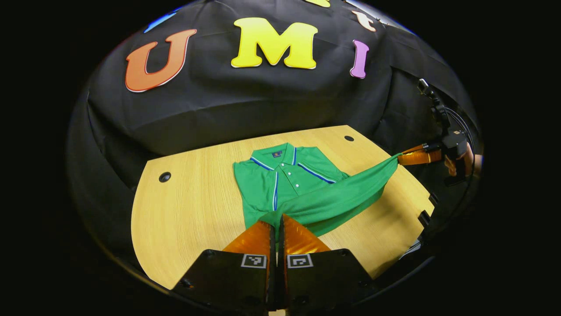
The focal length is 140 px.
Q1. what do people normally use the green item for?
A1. wearing on the upper body

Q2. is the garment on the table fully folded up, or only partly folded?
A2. only partly folded

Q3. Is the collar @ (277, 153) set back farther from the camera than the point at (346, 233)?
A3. yes

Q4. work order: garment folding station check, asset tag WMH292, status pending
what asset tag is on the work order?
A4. the asset tag on the work order is WMH292.

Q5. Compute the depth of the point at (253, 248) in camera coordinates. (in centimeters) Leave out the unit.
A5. 8.2

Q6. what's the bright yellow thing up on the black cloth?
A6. a letter m

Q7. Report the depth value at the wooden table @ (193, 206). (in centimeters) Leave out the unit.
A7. 29.4

